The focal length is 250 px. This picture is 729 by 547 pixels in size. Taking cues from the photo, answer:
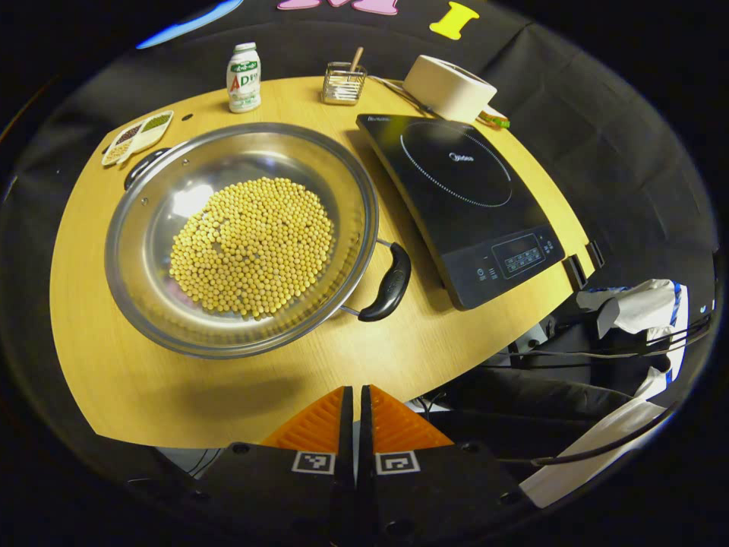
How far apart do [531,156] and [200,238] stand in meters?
0.794

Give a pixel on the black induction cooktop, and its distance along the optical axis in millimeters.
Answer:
[468, 197], 284 millimeters

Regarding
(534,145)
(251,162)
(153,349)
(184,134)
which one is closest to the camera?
(153,349)

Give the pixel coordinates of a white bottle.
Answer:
(243, 78)

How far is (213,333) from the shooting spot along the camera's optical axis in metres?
0.192

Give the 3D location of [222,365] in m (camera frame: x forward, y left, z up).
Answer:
(0.209, 0.150, -0.110)

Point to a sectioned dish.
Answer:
(137,137)

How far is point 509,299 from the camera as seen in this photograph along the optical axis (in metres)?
0.313

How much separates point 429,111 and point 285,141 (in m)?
0.382

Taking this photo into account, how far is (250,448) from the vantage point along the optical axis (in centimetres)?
5.8

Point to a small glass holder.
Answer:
(345, 82)

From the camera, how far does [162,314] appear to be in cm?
17.0

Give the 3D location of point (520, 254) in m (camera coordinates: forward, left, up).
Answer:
(0.274, -0.206, 0.029)

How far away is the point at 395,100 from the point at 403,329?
577mm

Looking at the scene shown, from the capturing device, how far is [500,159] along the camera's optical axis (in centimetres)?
33.9

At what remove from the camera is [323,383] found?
0.229 metres

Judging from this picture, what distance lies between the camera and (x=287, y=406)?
0.211 meters

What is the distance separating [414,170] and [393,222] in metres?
0.084

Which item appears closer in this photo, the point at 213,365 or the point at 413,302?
the point at 213,365

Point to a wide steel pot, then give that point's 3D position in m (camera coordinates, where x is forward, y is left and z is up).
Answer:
(239,238), at (0.244, 0.139, 0.044)

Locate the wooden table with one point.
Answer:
(118, 380)

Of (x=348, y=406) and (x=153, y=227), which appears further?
(x=153, y=227)

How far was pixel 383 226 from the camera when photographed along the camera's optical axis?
30.4 centimetres
